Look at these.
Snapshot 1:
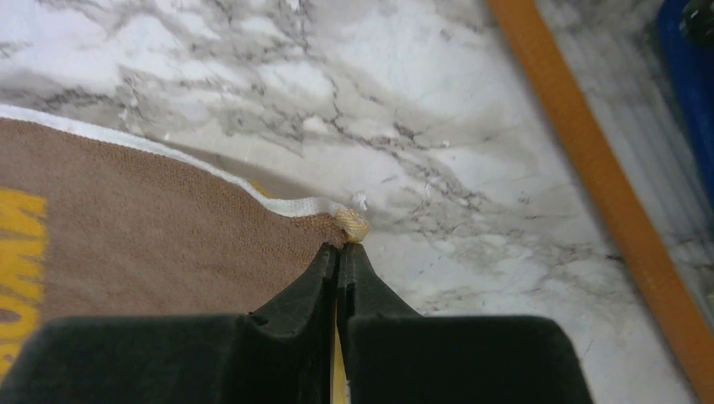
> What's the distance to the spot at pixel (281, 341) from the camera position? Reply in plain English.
Around 4.1 cm.
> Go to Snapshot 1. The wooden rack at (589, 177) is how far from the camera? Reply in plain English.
It's about 19.5 cm away.
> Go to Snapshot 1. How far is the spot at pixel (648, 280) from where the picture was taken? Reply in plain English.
About 19.6 cm.
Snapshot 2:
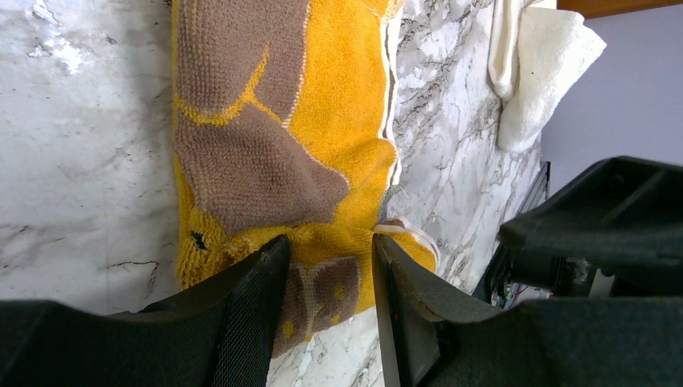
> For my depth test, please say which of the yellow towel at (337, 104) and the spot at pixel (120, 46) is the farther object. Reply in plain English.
Probably the yellow towel at (337, 104).
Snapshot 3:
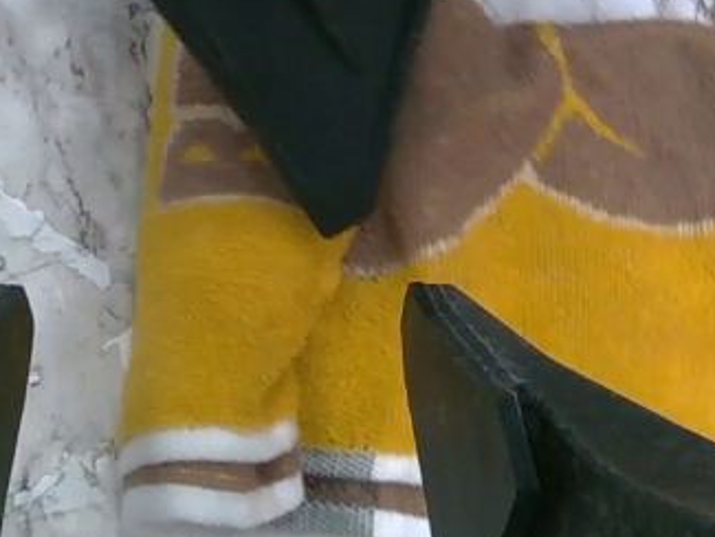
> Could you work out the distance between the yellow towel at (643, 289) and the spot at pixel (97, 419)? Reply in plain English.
It comes to 13.4 cm.
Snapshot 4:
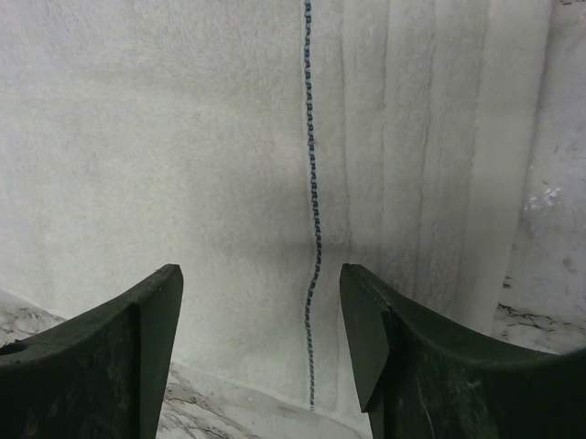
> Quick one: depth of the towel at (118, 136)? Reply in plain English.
19.9 cm from the camera.
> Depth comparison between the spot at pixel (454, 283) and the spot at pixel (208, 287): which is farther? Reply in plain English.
The more distant is the spot at pixel (208, 287).
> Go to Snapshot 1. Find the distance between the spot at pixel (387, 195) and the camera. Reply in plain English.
21.5 cm, roughly.
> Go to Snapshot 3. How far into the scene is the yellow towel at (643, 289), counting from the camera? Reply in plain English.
Somewhere near 23.9 cm.
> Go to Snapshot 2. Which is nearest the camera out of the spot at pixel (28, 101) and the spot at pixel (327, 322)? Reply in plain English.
Closer: the spot at pixel (28, 101)
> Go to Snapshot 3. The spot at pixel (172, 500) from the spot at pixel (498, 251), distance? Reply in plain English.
Best guess: 9.8 cm.
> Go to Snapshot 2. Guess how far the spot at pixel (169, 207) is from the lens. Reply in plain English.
About 11.9 cm.
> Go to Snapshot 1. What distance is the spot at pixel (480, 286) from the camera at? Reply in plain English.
I'd estimate 21.9 cm.
